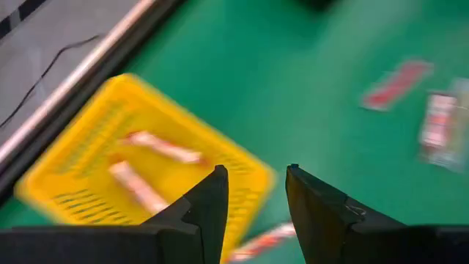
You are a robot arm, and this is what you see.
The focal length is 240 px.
For the yellow bin located at (69, 187) to get to the white-and-red candy roll located at (142, 138), it must be dragged across the image to the right.
The answer for where the yellow bin located at (69, 187) is vertically in the image relative to the white-and-red candy roll located at (142, 138) is down.
